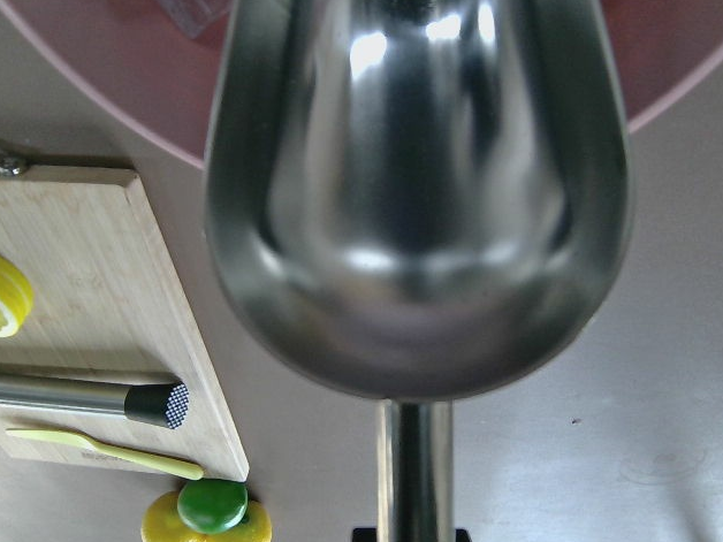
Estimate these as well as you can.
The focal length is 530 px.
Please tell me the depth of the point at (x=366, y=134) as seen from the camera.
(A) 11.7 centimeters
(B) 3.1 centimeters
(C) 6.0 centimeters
(A)
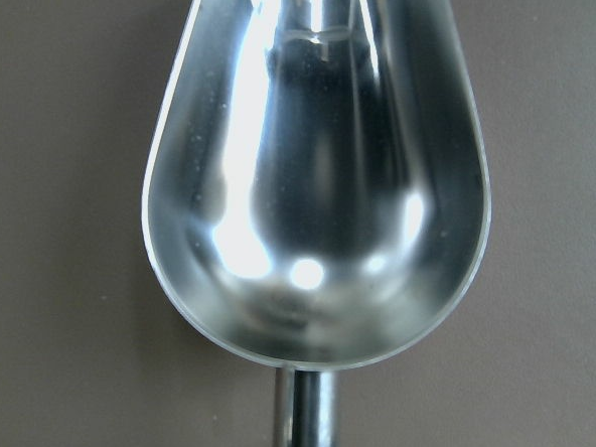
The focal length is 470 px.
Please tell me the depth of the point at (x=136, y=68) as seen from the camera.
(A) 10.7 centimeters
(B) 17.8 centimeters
(B)
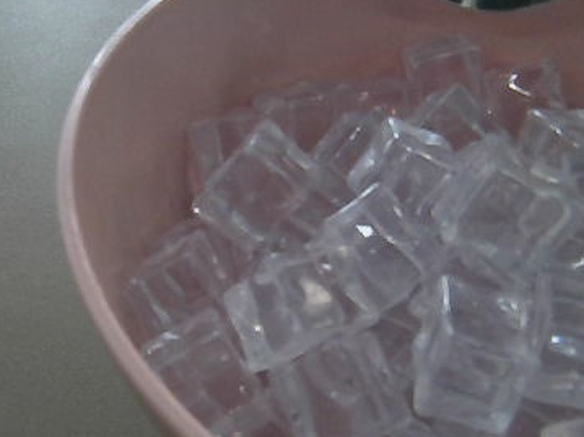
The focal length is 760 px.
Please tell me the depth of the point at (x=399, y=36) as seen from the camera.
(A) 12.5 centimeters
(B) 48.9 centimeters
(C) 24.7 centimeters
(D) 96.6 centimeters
(C)
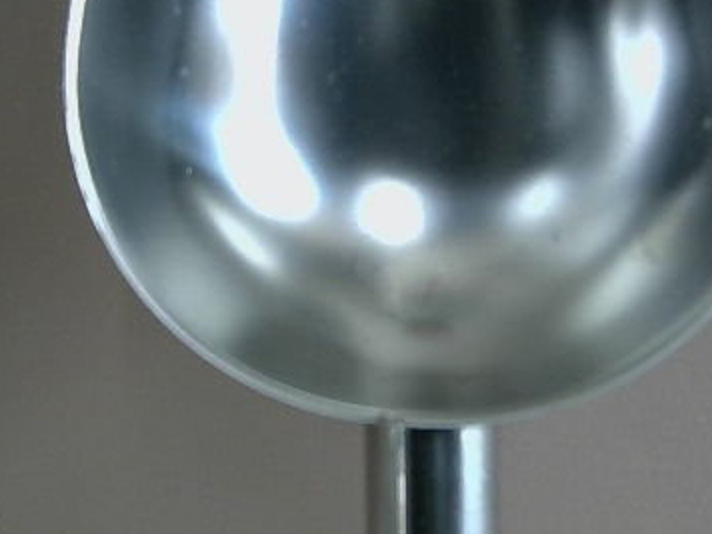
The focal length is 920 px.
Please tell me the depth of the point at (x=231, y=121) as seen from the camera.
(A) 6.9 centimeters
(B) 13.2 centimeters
(B)
